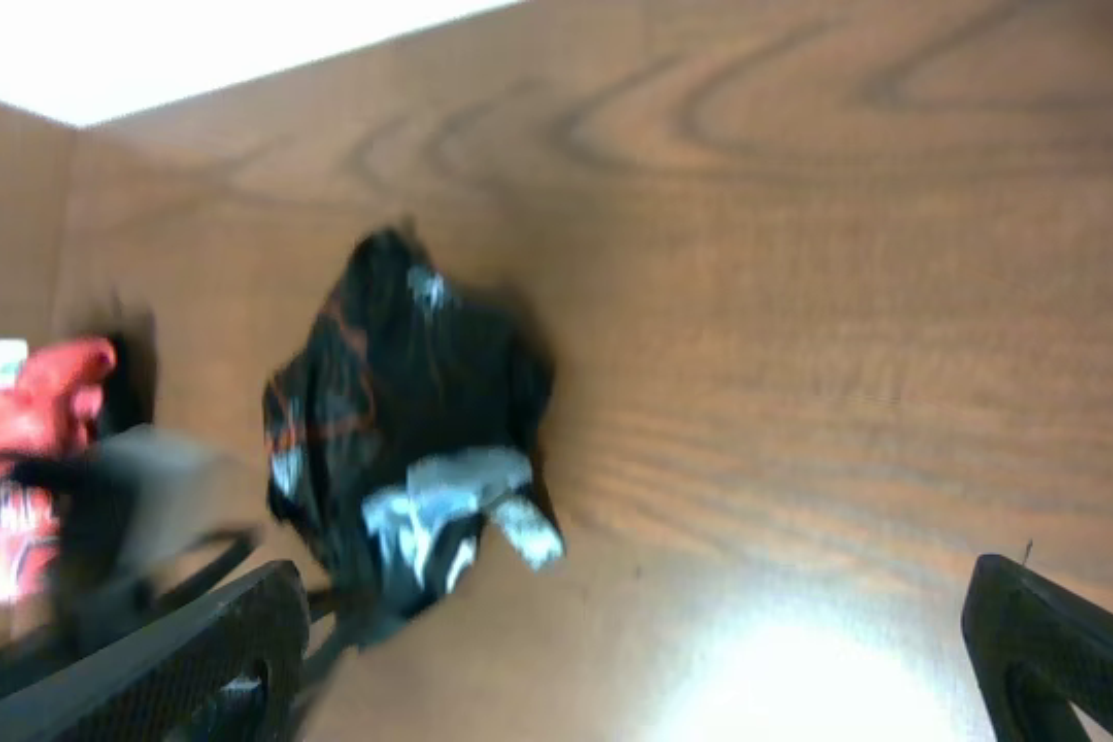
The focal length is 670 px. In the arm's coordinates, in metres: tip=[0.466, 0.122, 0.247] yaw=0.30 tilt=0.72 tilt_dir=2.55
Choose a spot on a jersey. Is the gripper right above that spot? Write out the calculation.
Jersey: pixel (400, 421)
Going straight down, the gripper lands at: (896, 495)
Error right in the image ~ -0.287 m
Error up in the image ~ 0.036 m
Image right, in the arm's axes = (cos(yaw), sin(yaw)) = (cos(0.30), sin(0.30)) = (0.955, 0.296)
Image up, in the arm's axes = (-sin(yaw), cos(yaw)) = (-0.296, 0.955)
Move = error right * image right + error up * image up = -0.287 * (0.955, 0.296) + 0.036 * (-0.296, 0.955) = (-0.285, -0.051) m
New position = tip + move = (0.466, 0.122) + (-0.285, -0.051) = (0.181, 0.071) m
Distance to move = sqrt((-0.285)**2 + (-0.051)**2) = 0.290 m
Lined up (within 0.02 m)? 0.290 >= 0.02, so no
